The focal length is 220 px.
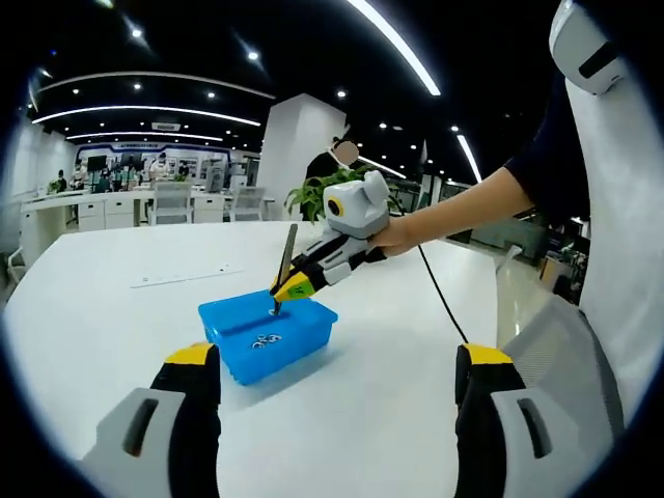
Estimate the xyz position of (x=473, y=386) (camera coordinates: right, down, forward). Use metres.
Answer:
(0.054, 0.054, 0.062)

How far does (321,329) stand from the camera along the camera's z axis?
11.21 inches

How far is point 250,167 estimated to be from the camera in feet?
17.430

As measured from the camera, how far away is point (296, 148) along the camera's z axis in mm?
3221

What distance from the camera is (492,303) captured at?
552 millimetres

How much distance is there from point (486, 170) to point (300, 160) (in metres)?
4.548

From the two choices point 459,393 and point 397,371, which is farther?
point 397,371

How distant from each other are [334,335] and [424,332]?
0.592 ft

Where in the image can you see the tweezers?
[287, 250]

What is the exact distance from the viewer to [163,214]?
179.9 cm

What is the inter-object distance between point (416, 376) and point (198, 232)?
0.876 m

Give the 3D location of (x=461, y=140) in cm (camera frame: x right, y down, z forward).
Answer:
(255.0, -223.1, 355.2)

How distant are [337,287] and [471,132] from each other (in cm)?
446.6

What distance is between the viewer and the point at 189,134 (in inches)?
162.31

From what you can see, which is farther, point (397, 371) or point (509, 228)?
point (509, 228)

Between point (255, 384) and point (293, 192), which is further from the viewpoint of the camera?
point (293, 192)

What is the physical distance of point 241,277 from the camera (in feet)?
1.569

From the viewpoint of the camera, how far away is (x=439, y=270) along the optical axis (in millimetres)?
827
